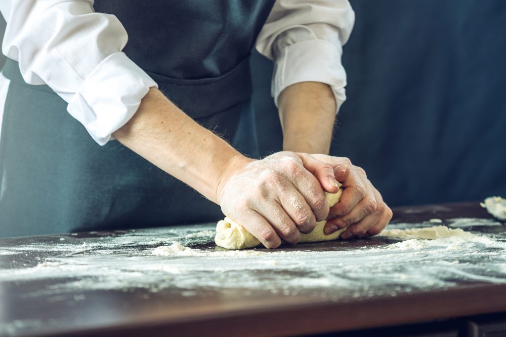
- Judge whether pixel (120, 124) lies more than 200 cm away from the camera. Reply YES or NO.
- NO
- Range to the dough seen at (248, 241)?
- 98.9 cm
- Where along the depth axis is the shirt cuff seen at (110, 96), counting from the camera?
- 97.8 cm
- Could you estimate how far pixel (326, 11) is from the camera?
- 137.8 cm
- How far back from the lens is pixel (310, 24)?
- 139.8 cm
